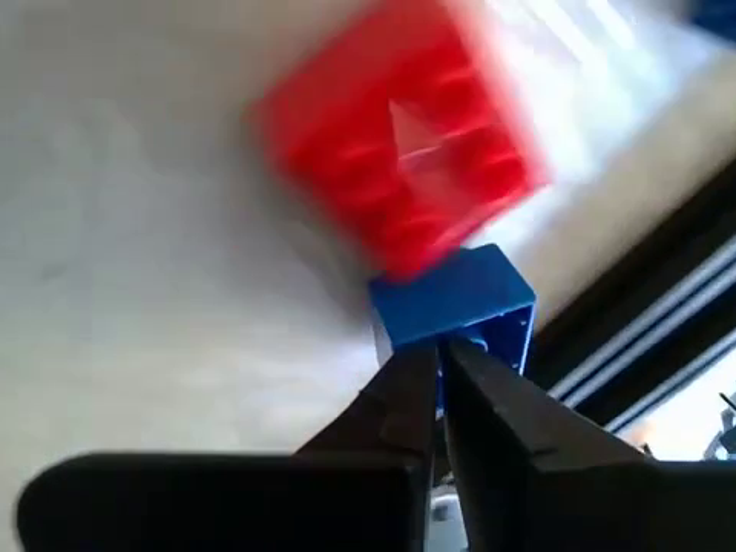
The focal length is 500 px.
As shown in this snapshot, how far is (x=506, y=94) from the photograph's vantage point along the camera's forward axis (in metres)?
0.09

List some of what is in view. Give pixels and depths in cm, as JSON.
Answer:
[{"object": "red block", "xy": [402, 146], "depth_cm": 7.7}, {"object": "small blue block", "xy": [456, 307], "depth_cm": 9.7}]

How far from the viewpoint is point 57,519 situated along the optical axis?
0.04 metres

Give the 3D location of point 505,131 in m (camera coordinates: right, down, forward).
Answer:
(0.022, -0.024, 0.080)

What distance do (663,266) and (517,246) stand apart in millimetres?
54

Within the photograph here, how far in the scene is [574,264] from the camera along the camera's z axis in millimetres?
127

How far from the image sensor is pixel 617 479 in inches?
1.56

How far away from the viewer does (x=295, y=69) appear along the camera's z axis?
7.5cm

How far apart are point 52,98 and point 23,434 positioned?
3.16 inches

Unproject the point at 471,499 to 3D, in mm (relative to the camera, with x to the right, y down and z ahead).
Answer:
(18, 39, 85)

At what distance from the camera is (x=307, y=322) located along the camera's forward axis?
0.11m

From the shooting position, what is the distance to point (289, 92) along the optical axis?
76 millimetres

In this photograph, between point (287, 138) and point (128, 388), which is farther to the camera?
point (128, 388)

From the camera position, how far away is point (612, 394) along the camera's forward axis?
17.0cm

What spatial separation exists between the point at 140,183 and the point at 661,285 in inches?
5.36

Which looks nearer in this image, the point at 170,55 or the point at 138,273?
the point at 170,55

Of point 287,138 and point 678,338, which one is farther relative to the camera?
point 678,338

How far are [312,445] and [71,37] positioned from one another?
6.2 cm
